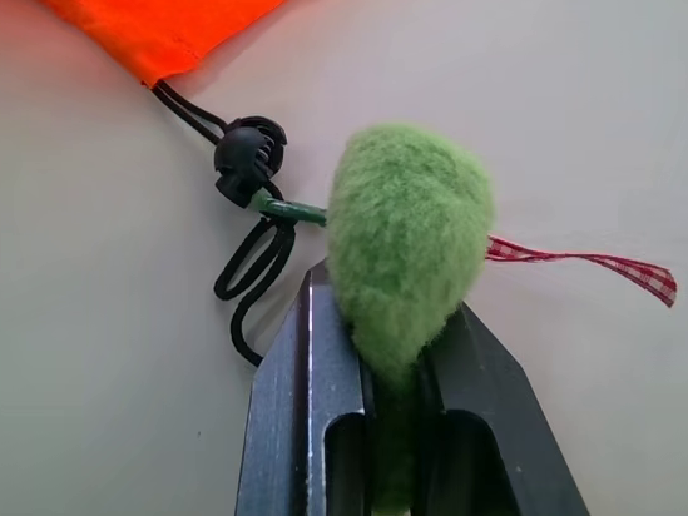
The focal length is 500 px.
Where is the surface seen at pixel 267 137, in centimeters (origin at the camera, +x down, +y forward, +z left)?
(-3.0, 12.2, 1.9)

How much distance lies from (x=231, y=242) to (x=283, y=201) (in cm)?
1.7

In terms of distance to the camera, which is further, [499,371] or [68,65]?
[68,65]

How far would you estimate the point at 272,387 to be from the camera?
62 mm

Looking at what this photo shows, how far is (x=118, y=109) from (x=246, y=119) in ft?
0.161

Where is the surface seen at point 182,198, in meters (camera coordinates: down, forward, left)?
(-0.016, 0.128, 0.043)

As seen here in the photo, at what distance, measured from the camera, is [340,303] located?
0.071 metres

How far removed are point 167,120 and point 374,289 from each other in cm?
10.5

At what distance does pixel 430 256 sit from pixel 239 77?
113 mm

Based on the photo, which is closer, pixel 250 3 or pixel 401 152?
pixel 401 152

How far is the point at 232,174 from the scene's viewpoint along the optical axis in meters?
0.116

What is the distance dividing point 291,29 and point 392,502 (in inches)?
5.92

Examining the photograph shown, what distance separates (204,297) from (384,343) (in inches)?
2.45

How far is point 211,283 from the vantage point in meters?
0.117

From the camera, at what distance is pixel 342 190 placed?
0.075 m

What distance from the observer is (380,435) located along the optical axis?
0.067 m

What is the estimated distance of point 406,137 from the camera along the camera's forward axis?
7.4 centimetres

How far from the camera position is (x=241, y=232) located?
12.3cm

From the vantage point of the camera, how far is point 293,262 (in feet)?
0.393

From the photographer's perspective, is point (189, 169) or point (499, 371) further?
point (189, 169)

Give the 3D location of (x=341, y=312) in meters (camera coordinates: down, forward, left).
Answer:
(0.008, 0.071, 0.000)
